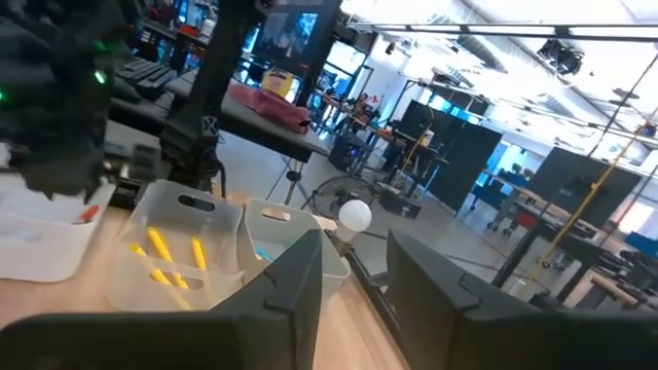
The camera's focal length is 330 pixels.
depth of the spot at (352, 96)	4.913 m
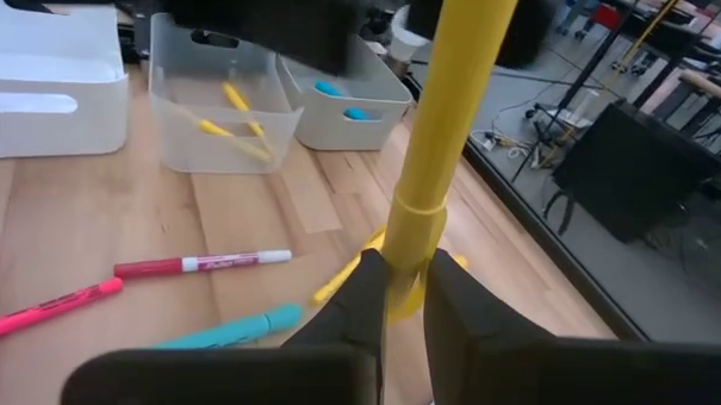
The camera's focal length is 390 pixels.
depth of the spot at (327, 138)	0.470 m
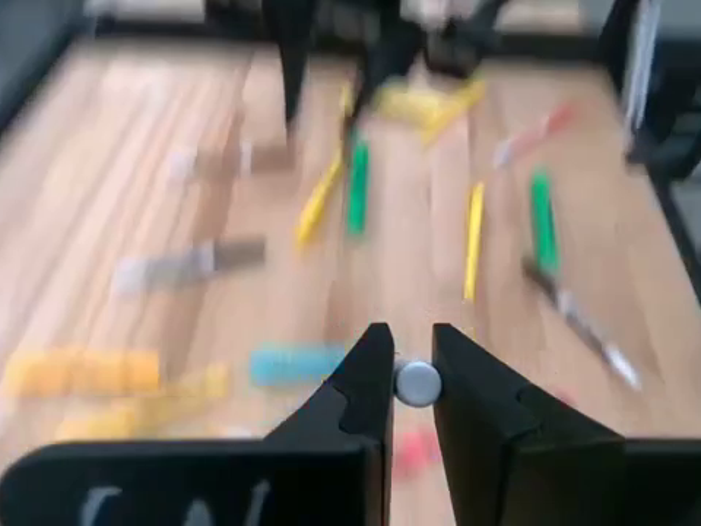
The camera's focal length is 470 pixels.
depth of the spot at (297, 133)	0.552 m
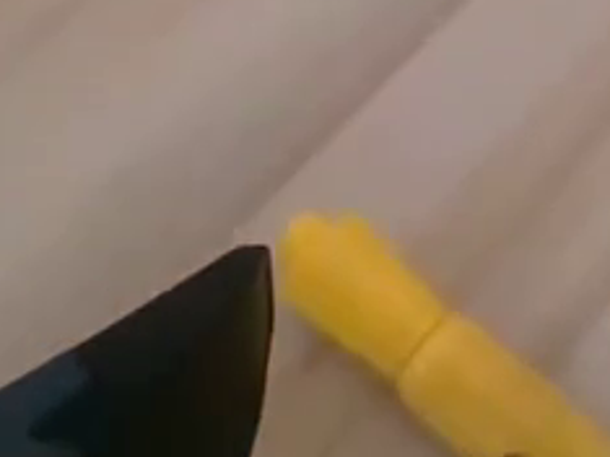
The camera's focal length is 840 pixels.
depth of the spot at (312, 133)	0.152 m
